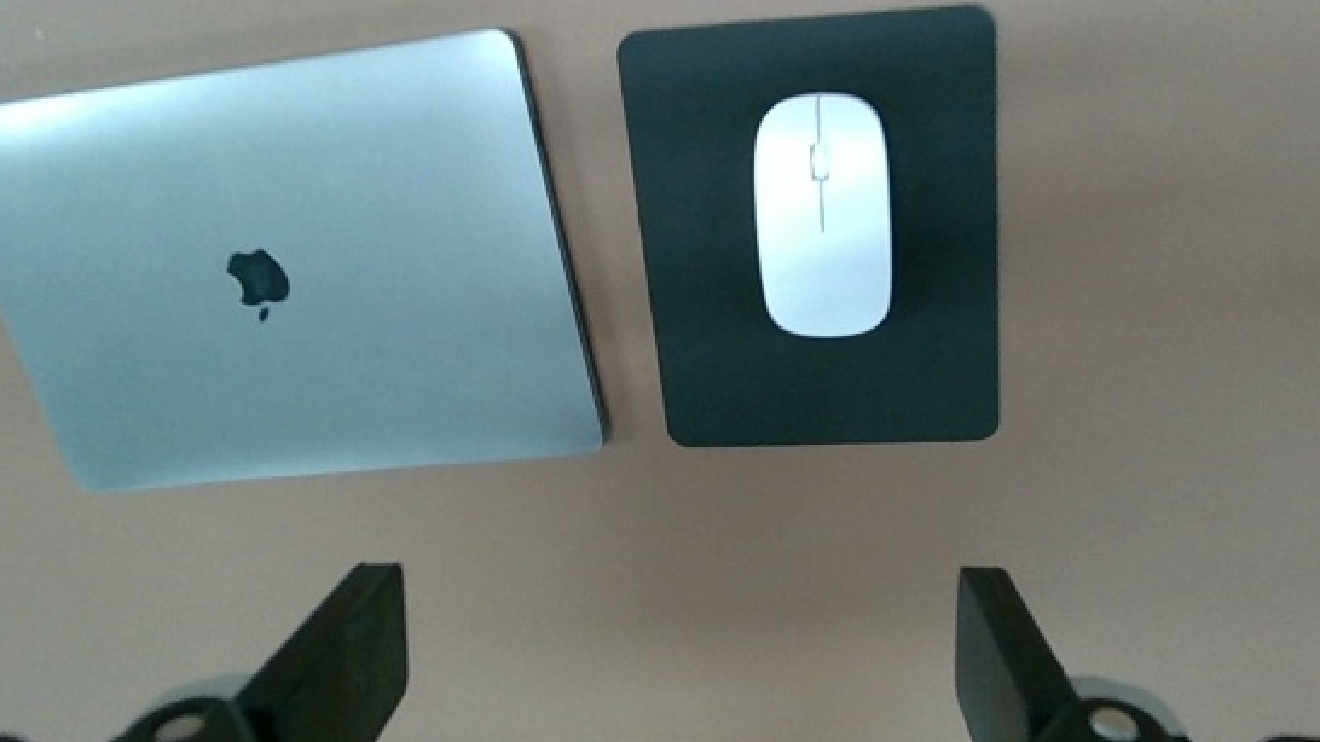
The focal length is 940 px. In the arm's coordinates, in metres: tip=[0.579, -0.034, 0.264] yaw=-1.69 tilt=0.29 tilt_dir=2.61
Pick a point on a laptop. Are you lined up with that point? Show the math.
Laptop: at (288, 262)
Spot straight below the gripper: (790, 168)
Gap right in the picture: about -0.243 m
Gap up in the picture: about -0.049 m
Picture right, in the arm's axes = (cos(yaw), sin(yaw)) = (cos(-1.69), sin(-1.69)) = (-0.119, -0.993)
Picture up, in the arm's axes = (-sin(yaw), cos(yaw)) = (0.993, -0.119)
Move = gap right * picture right + gap up * picture up = -0.243 * (-0.119, -0.993) + (-0.049) * (0.993, -0.119) = (-0.020, 0.247) m
Target = tip + move = (0.579, -0.034) + (-0.020, 0.247) = (0.559, 0.213) m
Distance to move = sqrt((-0.020)^2 + 0.247^2) = 0.248 m
Lined up (within 0.02 m)? 0.248 >= 0.02, so no
